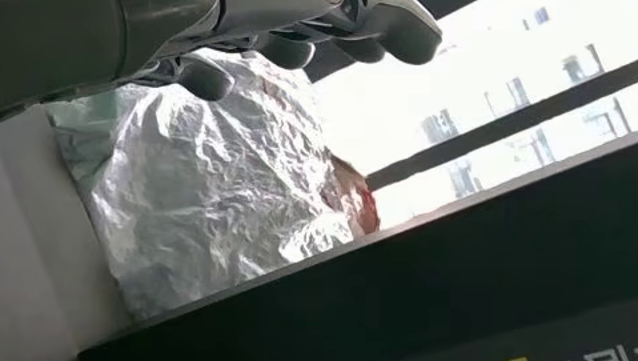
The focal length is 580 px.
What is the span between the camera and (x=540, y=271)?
220 millimetres

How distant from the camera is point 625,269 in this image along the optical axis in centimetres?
21.0

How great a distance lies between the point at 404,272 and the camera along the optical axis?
24.0cm

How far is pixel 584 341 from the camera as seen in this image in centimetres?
21.8

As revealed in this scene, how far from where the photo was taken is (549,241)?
0.218 metres

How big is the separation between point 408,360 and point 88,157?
0.246m

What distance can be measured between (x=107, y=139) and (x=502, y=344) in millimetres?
276

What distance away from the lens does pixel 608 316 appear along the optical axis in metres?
0.214

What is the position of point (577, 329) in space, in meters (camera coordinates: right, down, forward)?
(0.097, 0.056, 0.218)

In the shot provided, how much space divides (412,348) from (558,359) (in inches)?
2.22

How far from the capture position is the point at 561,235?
0.216m

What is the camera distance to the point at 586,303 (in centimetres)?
21.6

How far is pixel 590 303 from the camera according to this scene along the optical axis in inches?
8.48

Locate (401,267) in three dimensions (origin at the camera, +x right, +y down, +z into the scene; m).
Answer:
(0.034, 0.036, 0.240)

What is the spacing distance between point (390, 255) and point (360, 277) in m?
0.017

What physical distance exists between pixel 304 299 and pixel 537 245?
102 millimetres

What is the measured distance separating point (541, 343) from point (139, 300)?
9.70 inches

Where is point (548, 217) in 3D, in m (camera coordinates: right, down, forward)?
(0.085, 0.014, 0.217)
